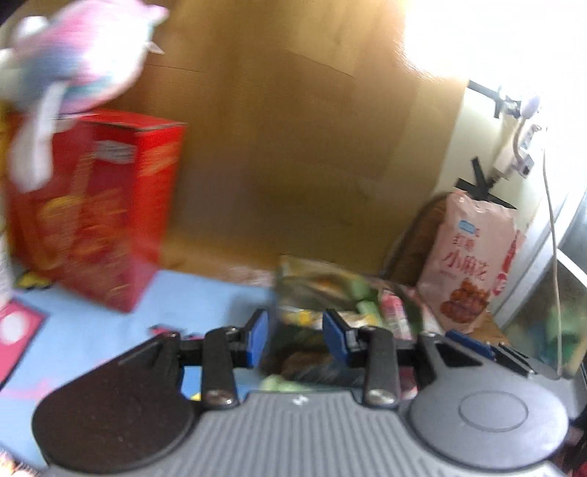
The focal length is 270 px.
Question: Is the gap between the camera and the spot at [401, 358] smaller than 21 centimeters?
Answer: yes

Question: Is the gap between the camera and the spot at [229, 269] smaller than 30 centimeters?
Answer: no

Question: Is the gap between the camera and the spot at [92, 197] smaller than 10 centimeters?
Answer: no

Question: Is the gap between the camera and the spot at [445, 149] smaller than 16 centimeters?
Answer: no

